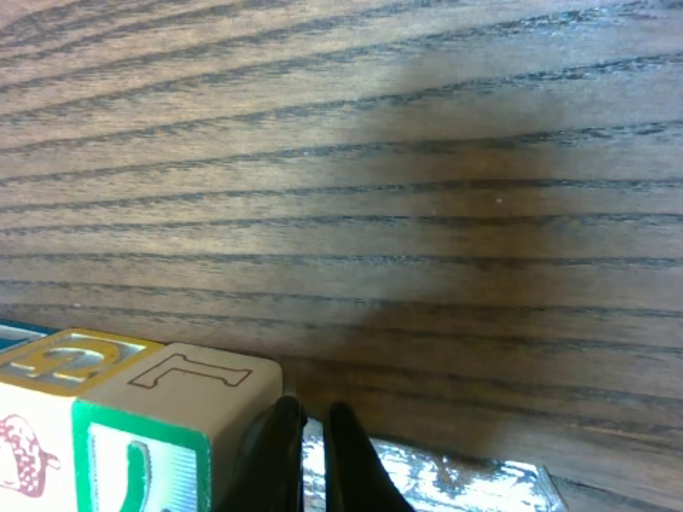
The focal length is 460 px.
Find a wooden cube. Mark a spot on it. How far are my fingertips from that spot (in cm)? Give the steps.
Where the fingertips would meet: pixel (325, 423), depth ≈ 9.5 cm
Wooden cube: pixel (164, 420), depth ≈ 7.9 cm
Ahead = object depth - fingertip depth = 7.9 - 9.5 = -1.6 cm
Right of the fingertips ≈ -2.8 cm
Down from the fingertips ≈ -0.6 cm
Total distance = sqrt(ahead^2 + right^2 + down^2) = sqrt((-1.6)^2 + (-2.8)^2 + (-0.6)^2) = 3.3 cm
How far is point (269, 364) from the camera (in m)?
0.102
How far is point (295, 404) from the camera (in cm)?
8.8
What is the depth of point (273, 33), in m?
0.092
